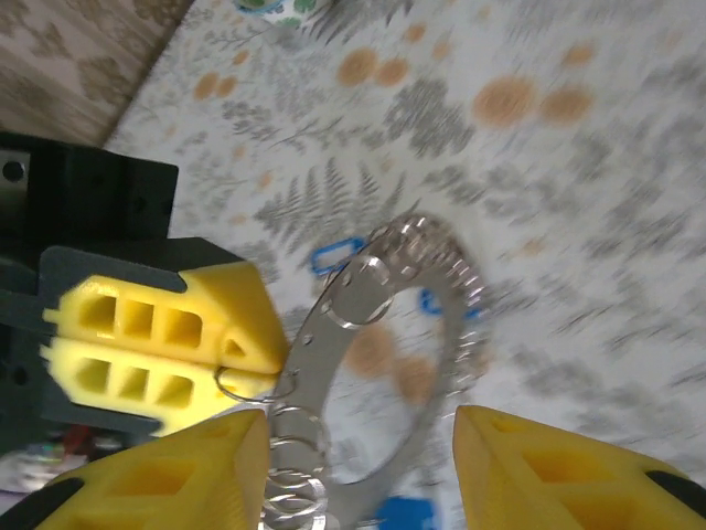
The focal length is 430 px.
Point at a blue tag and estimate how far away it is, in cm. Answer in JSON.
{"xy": [400, 512], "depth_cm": 23.4}
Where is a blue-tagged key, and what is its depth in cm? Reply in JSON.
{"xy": [327, 258], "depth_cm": 32.8}
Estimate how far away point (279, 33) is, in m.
0.462
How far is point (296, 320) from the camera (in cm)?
32.6
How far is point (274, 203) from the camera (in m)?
0.379
